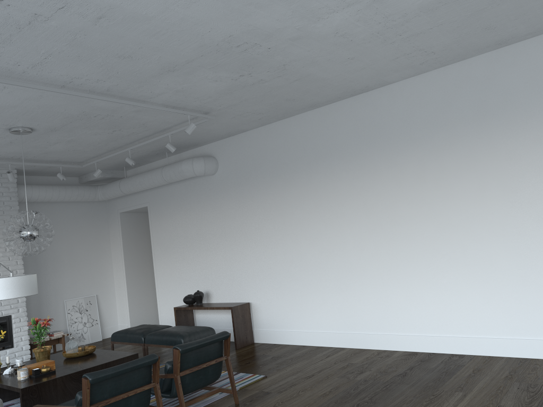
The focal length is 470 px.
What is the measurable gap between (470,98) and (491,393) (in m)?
3.01

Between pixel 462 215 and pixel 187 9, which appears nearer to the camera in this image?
pixel 187 9

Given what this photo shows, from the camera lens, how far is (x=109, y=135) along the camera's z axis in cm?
653

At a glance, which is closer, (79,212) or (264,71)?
(264,71)

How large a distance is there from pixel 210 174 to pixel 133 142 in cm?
130

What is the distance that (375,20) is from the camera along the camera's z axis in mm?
3926

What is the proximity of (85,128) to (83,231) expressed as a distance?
3781mm

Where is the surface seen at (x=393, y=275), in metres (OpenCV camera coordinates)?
(1.49, 0.88, 5.75)

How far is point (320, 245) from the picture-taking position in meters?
6.41

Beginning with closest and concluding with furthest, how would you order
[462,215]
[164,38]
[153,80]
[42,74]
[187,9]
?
[187,9], [164,38], [42,74], [153,80], [462,215]

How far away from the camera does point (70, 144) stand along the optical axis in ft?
22.2

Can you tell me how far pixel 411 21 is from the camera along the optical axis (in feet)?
13.2

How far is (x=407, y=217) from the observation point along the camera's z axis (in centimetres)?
562

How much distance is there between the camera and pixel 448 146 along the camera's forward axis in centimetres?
530

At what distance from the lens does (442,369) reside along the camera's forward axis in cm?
478

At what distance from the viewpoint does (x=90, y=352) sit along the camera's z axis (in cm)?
569

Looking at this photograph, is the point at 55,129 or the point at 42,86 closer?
the point at 42,86

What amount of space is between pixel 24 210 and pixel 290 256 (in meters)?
5.06

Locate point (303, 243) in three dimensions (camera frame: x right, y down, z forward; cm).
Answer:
(45, 56, 659)

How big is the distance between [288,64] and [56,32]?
2.14 meters

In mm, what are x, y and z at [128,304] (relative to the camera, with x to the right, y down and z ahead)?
(-2842, 2002, 9318)

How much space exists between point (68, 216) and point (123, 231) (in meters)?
1.08

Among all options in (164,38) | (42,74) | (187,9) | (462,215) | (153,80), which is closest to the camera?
(187,9)
